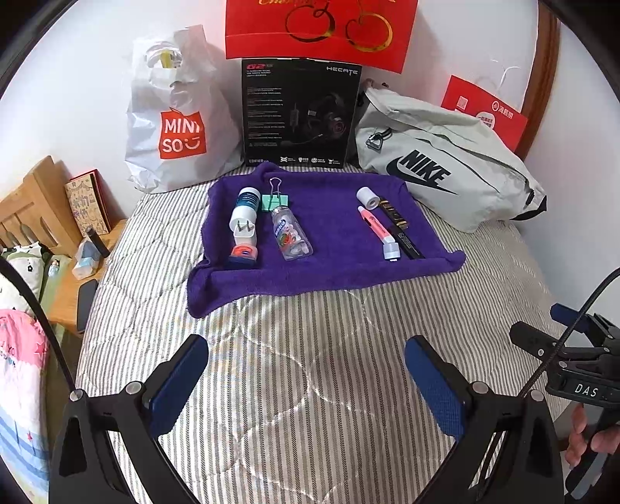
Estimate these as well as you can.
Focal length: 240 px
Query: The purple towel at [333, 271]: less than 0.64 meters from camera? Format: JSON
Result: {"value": true}
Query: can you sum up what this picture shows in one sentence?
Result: two black gripper jaws reach over a bed where a few small items lie on a cloth, with bags and a box lined up behind them.
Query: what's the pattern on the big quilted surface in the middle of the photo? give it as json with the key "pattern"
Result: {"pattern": "striped"}
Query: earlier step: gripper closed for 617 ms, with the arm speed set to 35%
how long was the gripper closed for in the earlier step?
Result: it was closed for 617 ms.
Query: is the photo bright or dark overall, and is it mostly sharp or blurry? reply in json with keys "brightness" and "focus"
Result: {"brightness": "bright", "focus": "mostly sharp"}
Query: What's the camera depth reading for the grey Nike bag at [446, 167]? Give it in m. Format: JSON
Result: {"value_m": 0.344}
